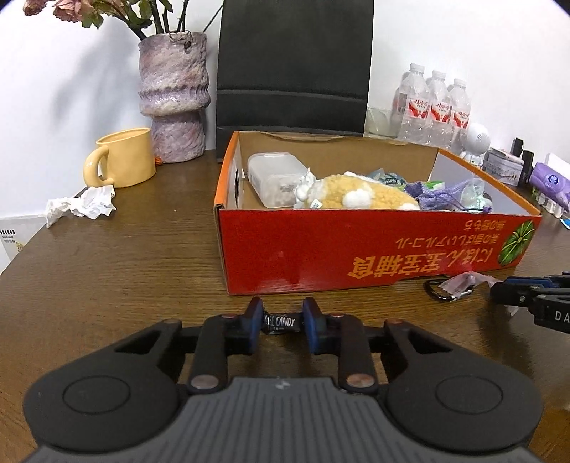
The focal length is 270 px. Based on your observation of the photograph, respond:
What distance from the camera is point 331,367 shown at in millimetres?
145

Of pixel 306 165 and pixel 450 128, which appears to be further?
pixel 450 128

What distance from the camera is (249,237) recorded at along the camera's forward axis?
158 mm

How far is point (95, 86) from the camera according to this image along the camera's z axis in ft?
1.393

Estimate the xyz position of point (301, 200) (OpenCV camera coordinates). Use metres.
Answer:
(0.015, -0.033, 0.221)

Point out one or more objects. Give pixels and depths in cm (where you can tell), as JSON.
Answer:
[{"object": "brown worktop", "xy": [135, 256], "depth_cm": 22.1}, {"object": "red cardboard box", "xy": [356, 245], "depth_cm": 17.1}, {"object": "clear plastic case", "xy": [274, 175]}, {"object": "purple vase", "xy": [175, 99], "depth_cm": 37.0}, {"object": "yellow plush toy", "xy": [360, 198], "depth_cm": 18.5}, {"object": "black candy wrapper", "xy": [281, 322], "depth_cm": 13.9}]

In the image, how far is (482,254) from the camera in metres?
0.200

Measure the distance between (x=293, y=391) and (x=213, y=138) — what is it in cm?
53.5

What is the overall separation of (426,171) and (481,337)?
31.9 cm

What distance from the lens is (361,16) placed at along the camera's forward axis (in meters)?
0.311

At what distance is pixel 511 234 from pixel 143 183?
48.2 centimetres

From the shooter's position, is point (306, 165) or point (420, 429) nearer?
point (420, 429)

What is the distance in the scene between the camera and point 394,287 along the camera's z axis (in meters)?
0.202

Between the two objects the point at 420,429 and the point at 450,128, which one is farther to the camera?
the point at 450,128

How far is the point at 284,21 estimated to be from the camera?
32.6 centimetres

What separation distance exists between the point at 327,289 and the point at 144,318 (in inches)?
5.39

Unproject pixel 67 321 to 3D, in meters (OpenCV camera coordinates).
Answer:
(-0.170, 0.064, 0.150)

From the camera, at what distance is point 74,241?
0.234 meters
